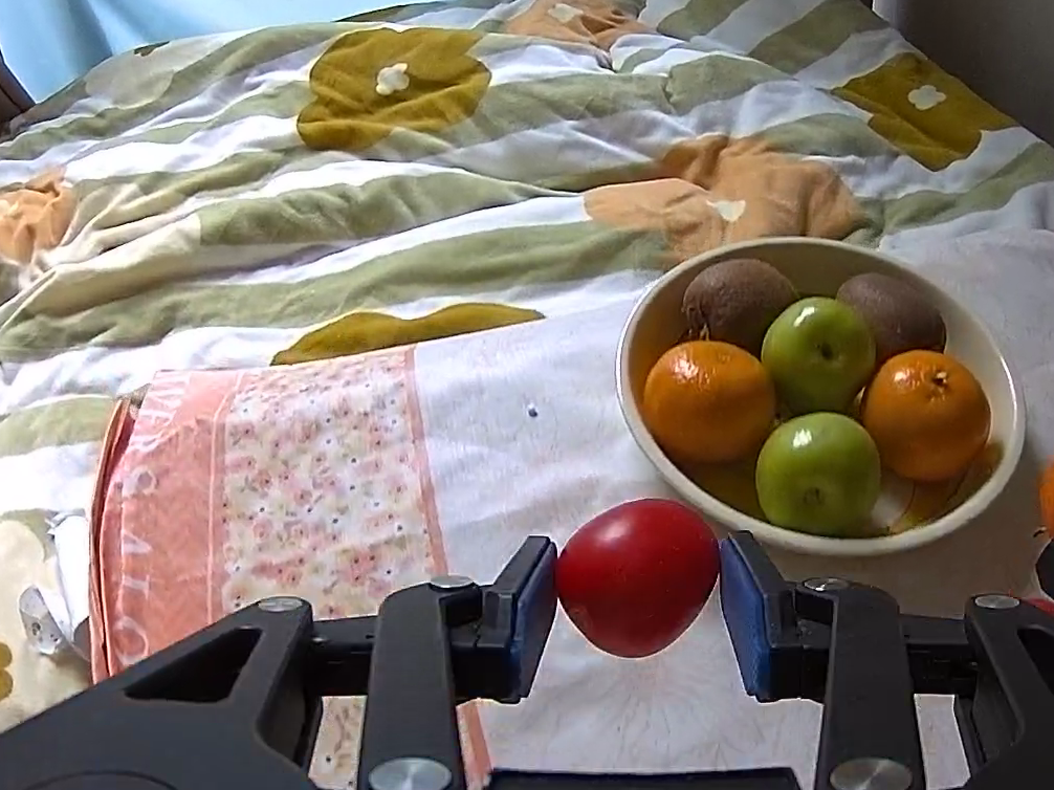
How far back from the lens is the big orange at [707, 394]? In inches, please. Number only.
13.2
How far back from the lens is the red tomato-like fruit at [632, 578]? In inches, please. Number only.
5.8
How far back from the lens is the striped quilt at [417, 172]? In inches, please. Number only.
32.6
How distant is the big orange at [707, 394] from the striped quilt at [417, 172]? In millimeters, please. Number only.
613
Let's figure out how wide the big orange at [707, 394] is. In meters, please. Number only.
0.059
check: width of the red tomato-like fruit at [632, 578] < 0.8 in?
No.
